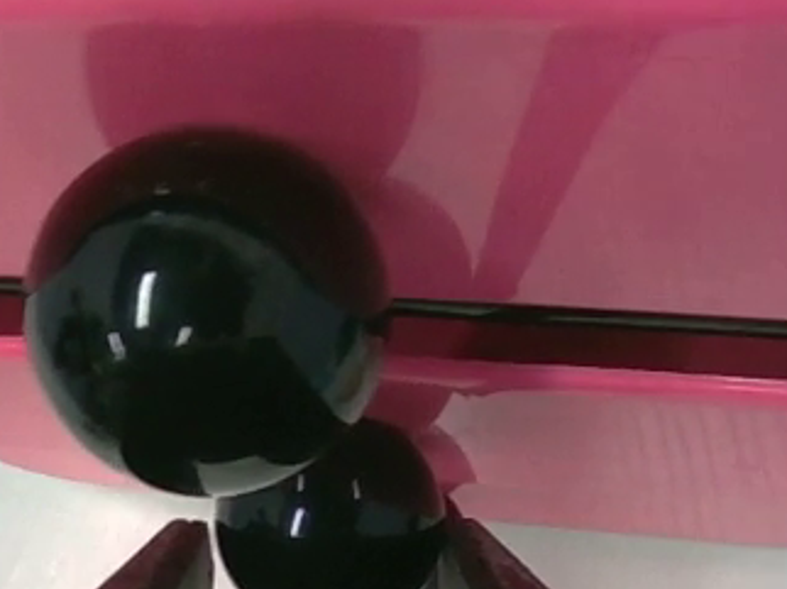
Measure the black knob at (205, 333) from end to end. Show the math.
Actual size: about 2.9 cm
Edges: (205, 133), (205, 494)
Size in the image = 494 - 133 = 361 px
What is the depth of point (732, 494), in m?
0.157
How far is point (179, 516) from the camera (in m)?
0.244
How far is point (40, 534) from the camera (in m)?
0.249
